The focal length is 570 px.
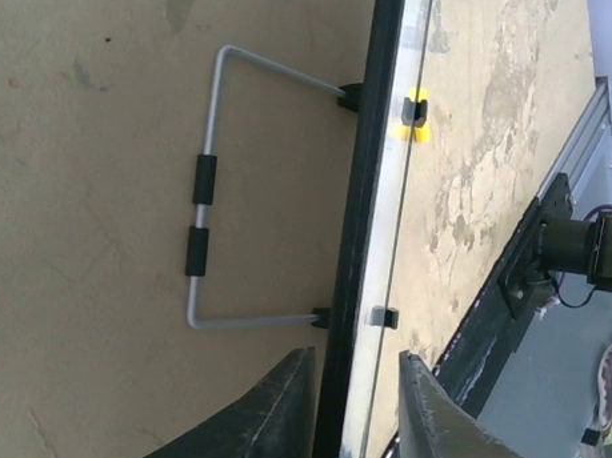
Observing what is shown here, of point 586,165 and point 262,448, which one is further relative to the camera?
point 586,165

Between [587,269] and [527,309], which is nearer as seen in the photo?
[587,269]

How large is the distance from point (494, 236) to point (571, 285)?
0.813 feet

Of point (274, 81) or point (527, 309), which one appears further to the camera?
point (527, 309)

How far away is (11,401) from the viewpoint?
0.26 m

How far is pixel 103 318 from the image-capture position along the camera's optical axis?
284 millimetres

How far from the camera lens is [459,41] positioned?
492 mm

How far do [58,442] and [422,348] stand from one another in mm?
317

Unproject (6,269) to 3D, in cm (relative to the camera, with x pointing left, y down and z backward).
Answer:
(12.2, 1.7, -25.3)

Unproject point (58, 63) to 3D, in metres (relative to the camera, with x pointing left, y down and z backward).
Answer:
(0.102, -0.069, -0.260)

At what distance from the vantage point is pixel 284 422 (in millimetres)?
98

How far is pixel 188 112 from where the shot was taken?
308 millimetres

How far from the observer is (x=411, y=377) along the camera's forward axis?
0.387ft

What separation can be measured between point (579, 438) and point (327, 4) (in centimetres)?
84.4

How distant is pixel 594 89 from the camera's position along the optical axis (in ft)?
2.51

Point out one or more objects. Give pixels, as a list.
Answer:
- bent wire bracket [199,232]

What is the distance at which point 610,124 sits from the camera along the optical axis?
817 mm

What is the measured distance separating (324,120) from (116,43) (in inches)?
5.61
